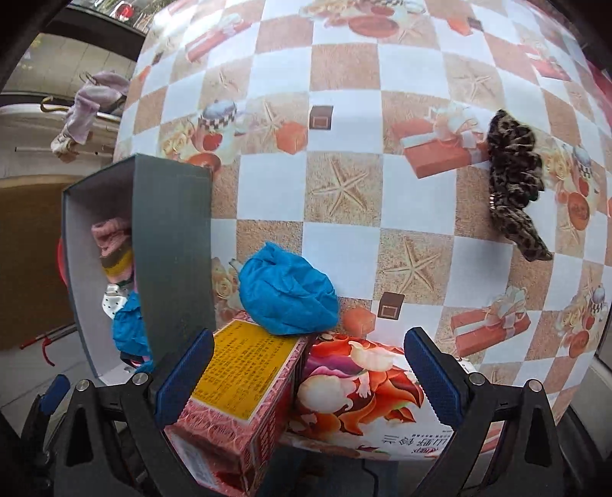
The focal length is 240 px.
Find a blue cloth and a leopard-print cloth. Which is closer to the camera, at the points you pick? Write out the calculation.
Blue cloth: pixel (285, 296), depth ≈ 16.5 cm
Leopard-print cloth: pixel (507, 197), depth ≈ 12.2 cm
Depths: 12.2 < 16.5
Closer: leopard-print cloth
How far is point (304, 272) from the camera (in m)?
0.171
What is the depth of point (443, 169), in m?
0.164
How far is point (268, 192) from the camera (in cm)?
20.5
